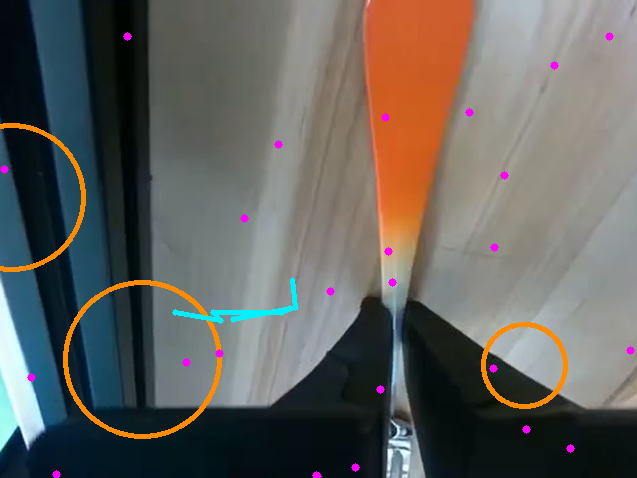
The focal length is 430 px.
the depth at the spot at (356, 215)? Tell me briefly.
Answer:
9.1 centimeters or so.
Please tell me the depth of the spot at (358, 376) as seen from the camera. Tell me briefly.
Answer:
I'd say 6.6 centimeters.
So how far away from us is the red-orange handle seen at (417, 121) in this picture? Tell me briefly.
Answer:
Close to 7.5 centimeters.
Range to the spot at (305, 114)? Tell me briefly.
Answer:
7.9 centimeters or so.
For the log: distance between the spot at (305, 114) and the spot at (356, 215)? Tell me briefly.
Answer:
roughly 2.4 centimeters
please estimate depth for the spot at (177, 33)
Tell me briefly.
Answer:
About 7.3 centimeters.
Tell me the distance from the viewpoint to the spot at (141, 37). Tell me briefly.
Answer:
About 7.3 centimeters.
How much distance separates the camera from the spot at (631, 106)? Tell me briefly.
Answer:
Roughly 7.4 centimeters from the viewpoint.
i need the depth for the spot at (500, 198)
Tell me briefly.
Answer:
8.7 centimeters, roughly.
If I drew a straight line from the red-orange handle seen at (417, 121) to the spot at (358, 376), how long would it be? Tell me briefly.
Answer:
4.4 centimeters
